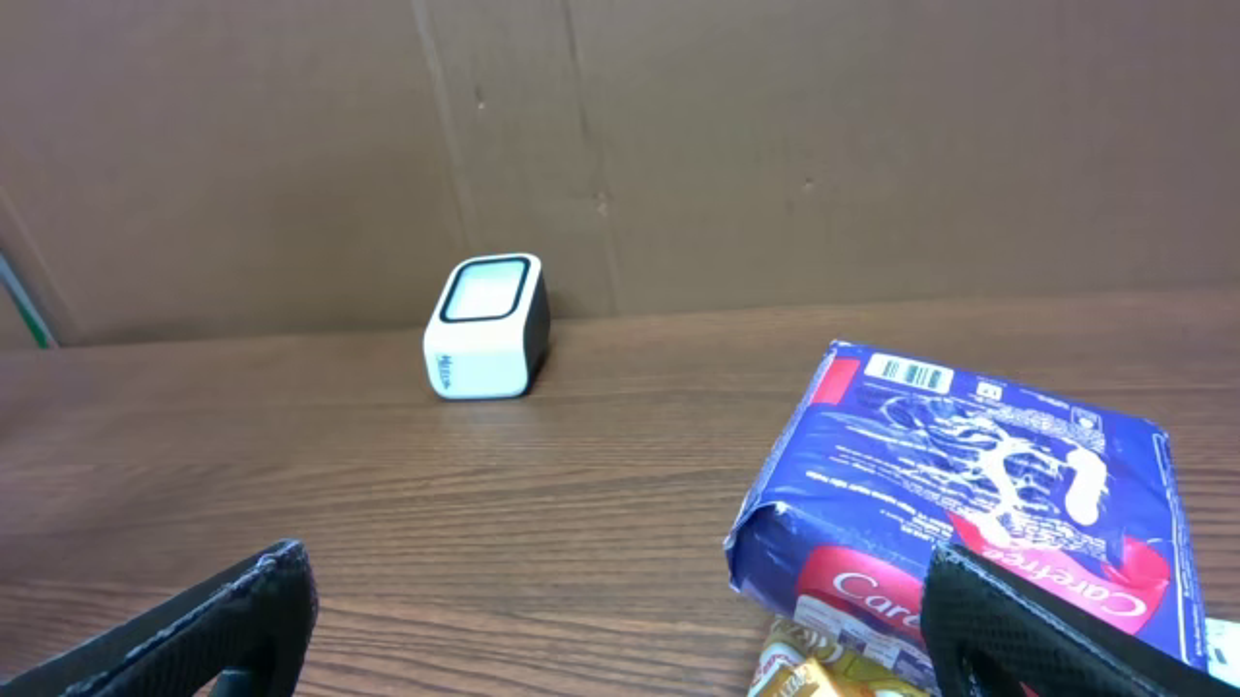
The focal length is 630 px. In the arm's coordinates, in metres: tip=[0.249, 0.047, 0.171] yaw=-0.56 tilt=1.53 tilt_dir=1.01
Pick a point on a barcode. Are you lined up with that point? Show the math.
Barcode: at (915, 374)
Spot straight below the gripper: below the image
Offset right in the image: about 0.116 m
Offset up in the image: about 0.162 m
Image right, in the arm's axes = (cos(yaw), sin(yaw)) = (cos(-0.56), sin(-0.56)) = (0.847, -0.531)
Image up, in the arm's axes = (-sin(yaw), cos(yaw)) = (0.531, 0.847)
Move = offset right * image right + offset up * image up = 0.116 * (0.847, -0.531) + 0.162 * (0.531, 0.847) = (0.184, 0.076) m
Goal = tip + move = (0.249, 0.047) + (0.184, 0.076) = (0.433, 0.123) m
Length of the move = sqrt(0.184^2 + 0.076^2) = 0.199 m
Lined up (within 0.02 m)? 0.199 >= 0.02, so no
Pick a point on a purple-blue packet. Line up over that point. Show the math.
Purple-blue packet: at (927, 455)
Spot straight below the gripper: below the image
Offset right in the image: about 0.101 m
Offset up in the image: about 0.114 m
Image right, in the arm's axes = (cos(yaw), sin(yaw)) = (cos(-0.56), sin(-0.56)) = (0.847, -0.531)
Image up, in the arm's axes = (-sin(yaw), cos(yaw)) = (0.531, 0.847)
Move = offset right * image right + offset up * image up = 0.101 * (0.847, -0.531) + 0.114 * (0.531, 0.847) = (0.146, 0.043) m
Goal = tip + move = (0.249, 0.047) + (0.146, 0.043) = (0.395, 0.090) m
Length of the move = sqrt(0.146^2 + 0.043^2) = 0.152 m
Already lined up (within 0.02 m)? 0.152 >= 0.02, so no
